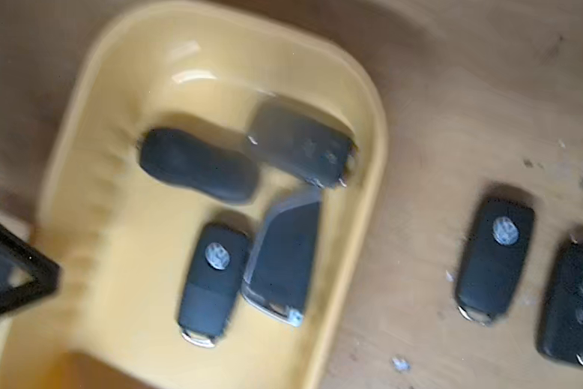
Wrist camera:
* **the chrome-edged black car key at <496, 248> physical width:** 1.3 inches
